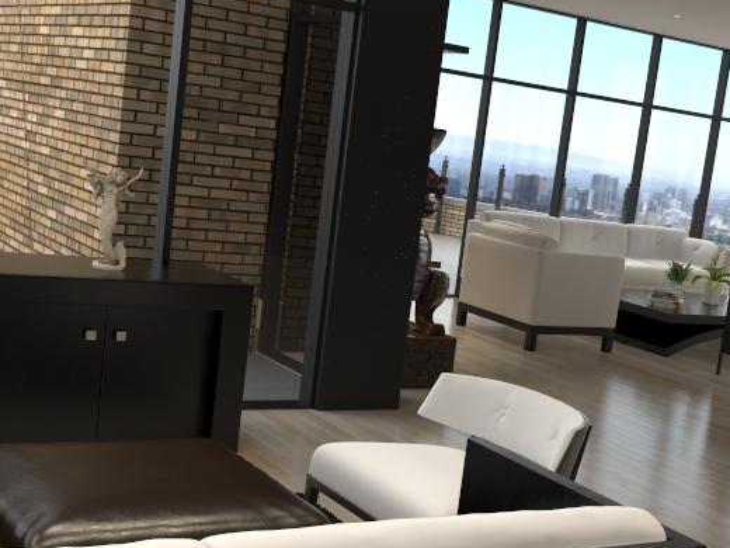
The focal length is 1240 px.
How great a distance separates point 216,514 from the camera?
3.19 meters

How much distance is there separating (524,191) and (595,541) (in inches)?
381

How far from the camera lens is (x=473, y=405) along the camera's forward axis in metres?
4.25

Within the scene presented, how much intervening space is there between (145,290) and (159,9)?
142 centimetres

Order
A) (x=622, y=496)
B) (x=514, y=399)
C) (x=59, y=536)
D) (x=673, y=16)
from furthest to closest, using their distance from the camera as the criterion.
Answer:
(x=673, y=16) > (x=622, y=496) > (x=514, y=399) > (x=59, y=536)

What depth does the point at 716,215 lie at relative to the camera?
13130mm

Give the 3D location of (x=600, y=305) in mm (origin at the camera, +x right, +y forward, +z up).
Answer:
(1784, 9296, -237)

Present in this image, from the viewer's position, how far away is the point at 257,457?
5.43m

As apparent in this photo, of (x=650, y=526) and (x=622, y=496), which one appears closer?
(x=650, y=526)

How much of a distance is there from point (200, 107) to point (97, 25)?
580 millimetres

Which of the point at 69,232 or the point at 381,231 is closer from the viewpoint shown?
the point at 69,232

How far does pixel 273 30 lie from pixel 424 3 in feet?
2.63

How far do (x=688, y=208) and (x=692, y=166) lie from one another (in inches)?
17.4

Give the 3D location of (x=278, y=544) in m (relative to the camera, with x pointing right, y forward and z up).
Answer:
(-0.14, 2.03, -0.44)

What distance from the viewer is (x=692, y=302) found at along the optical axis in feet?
34.2

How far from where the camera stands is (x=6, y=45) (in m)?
5.51

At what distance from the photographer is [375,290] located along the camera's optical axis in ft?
21.2

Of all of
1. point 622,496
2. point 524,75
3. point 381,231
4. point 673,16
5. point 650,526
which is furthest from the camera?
point 524,75

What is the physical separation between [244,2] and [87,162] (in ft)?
3.46

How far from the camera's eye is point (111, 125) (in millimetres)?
5780

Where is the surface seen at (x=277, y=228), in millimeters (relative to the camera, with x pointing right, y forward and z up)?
(-428, 6251, 222)

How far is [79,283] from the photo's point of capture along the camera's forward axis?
5.00 metres

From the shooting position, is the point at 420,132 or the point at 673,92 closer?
the point at 420,132
